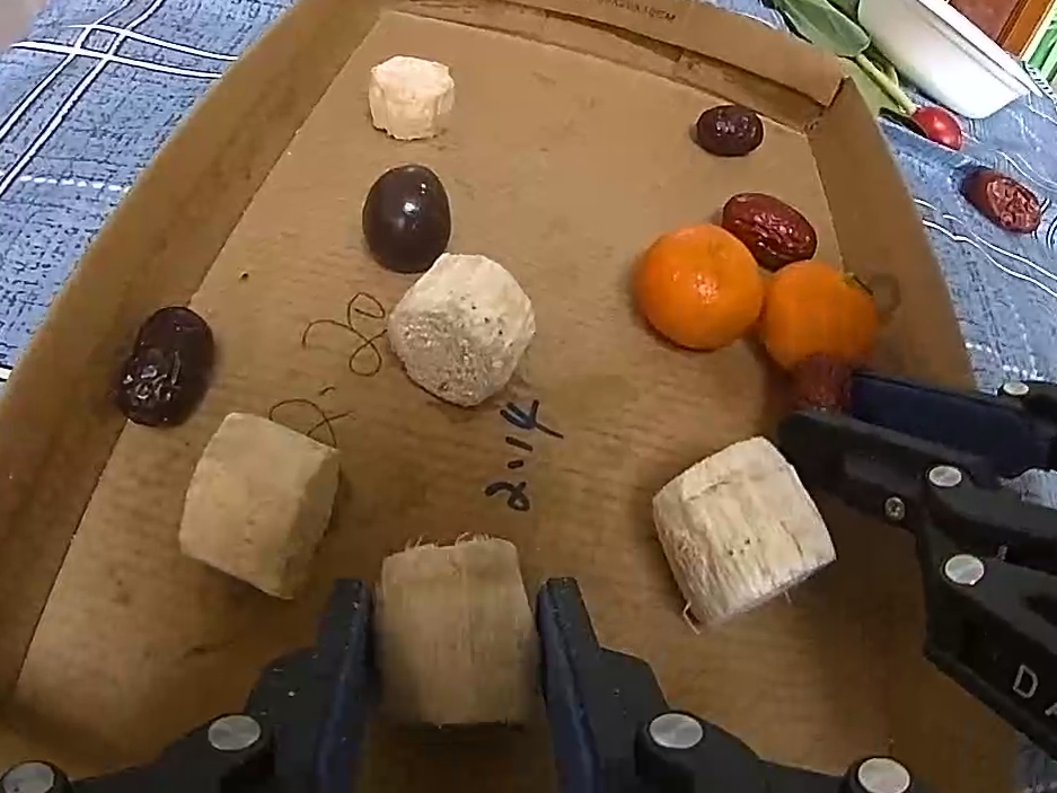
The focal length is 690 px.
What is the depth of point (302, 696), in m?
0.087
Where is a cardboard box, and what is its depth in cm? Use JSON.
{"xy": [62, 632], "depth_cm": 11.9}
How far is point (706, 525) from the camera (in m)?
0.121
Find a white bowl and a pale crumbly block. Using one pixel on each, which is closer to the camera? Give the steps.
White bowl: at (940, 51), depth ~ 28.8 cm
Pale crumbly block: at (263, 484), depth ~ 11.1 cm
Depths: 11.1 < 28.8
Answer: pale crumbly block
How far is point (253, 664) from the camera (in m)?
0.122
